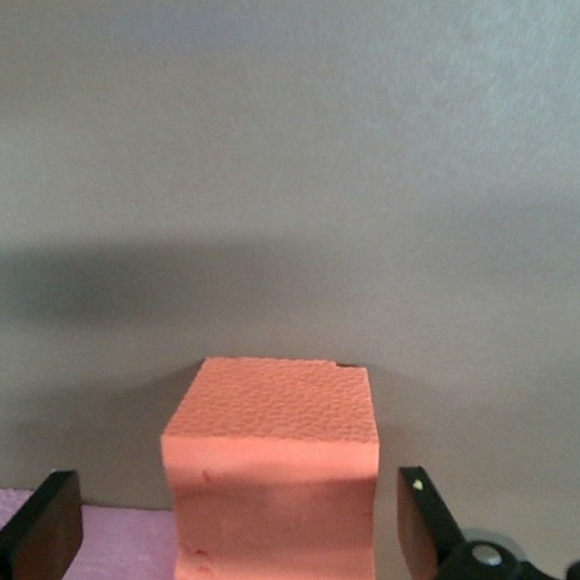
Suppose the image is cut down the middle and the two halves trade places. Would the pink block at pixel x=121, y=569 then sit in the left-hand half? No.
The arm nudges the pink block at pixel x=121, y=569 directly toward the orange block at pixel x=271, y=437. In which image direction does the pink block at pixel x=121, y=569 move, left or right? Right.
